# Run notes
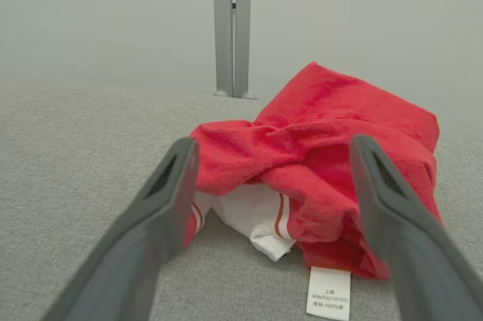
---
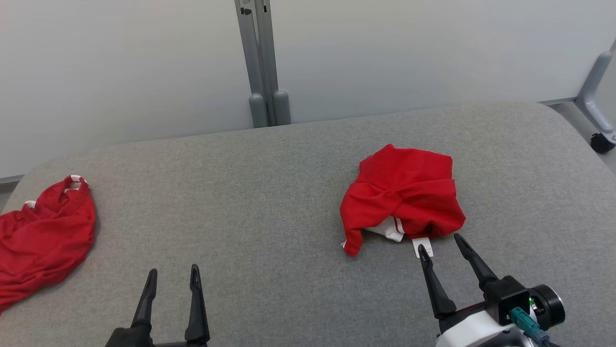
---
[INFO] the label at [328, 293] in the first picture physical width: 3 centimeters.
